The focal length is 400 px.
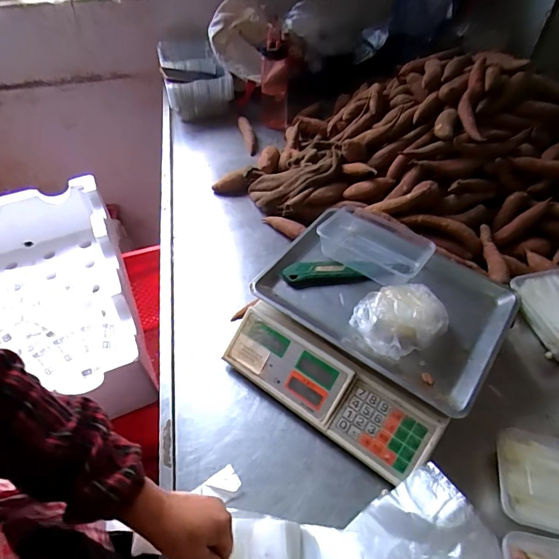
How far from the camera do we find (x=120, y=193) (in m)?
1.47

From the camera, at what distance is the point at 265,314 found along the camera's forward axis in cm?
60.1

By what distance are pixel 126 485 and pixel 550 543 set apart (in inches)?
18.08

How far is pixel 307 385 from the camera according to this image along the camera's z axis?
55.5 cm

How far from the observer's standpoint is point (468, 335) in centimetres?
55.5

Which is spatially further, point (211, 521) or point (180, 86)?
point (180, 86)

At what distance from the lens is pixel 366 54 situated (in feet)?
3.65

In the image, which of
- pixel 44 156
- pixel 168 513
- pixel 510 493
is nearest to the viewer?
pixel 168 513

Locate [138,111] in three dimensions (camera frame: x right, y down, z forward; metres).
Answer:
(-0.459, -0.546, 1.290)

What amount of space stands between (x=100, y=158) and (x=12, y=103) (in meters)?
0.28

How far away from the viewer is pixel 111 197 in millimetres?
1468

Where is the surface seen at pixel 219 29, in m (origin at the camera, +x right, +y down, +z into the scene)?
(-0.145, -0.603, 0.961)

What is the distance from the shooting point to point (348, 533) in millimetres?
464

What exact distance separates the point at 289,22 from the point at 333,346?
90.9 centimetres

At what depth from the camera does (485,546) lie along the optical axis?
1.438 feet

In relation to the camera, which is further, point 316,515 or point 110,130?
point 110,130

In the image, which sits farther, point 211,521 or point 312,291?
point 312,291

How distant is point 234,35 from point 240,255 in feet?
1.99

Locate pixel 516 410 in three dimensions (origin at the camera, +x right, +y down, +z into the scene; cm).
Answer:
(34.1, 18.8, 57.2)

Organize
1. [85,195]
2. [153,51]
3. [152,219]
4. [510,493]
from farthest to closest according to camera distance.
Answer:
[152,219] → [153,51] → [85,195] → [510,493]

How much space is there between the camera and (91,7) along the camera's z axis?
3.530 feet

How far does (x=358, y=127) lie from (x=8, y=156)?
3.736 feet

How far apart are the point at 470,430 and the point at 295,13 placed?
41.11 inches
